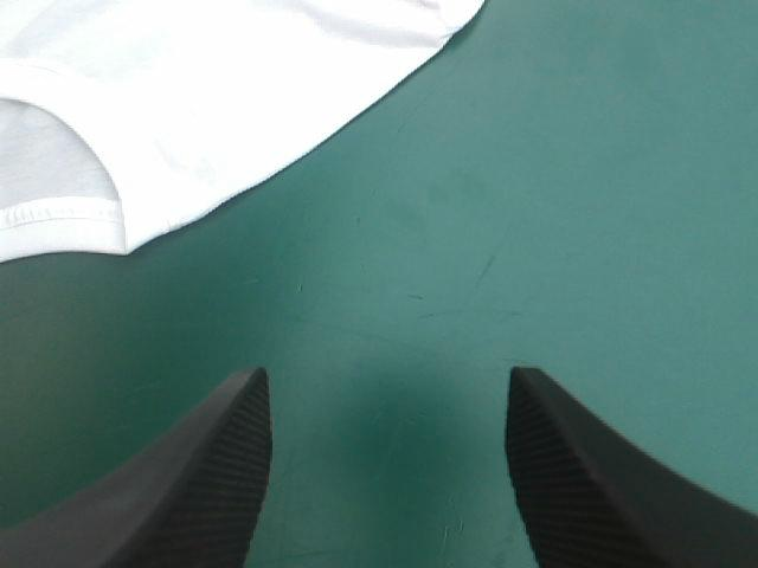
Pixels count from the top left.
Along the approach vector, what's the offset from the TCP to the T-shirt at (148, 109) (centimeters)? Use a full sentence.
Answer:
The fingertips would draw level with the T-shirt after a forward move of 20.8 cm.
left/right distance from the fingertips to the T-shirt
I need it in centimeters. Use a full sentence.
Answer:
Taken left-right from the claw, the T-shirt is located 12.0 cm to the left.
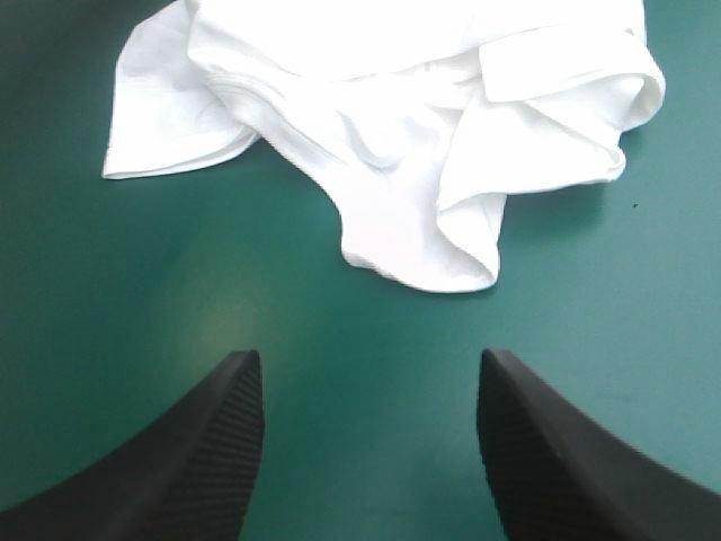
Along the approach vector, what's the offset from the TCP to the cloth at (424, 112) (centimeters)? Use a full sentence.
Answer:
The fingertips would draw level with the cloth after a forward move of 21.7 cm.
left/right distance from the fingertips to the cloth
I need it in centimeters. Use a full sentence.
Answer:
Taken left-right from the claw, the cloth is located 3.5 cm to the right.
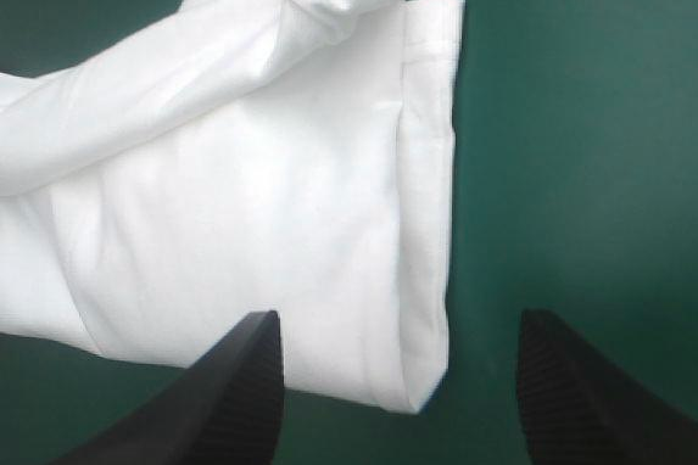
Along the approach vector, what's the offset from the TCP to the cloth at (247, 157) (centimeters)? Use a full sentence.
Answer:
The fingertips would draw level with the cloth after a forward move of 10.7 cm.
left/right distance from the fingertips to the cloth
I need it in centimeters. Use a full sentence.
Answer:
Taken left-right from the claw, the cloth is located 5.3 cm to the left.
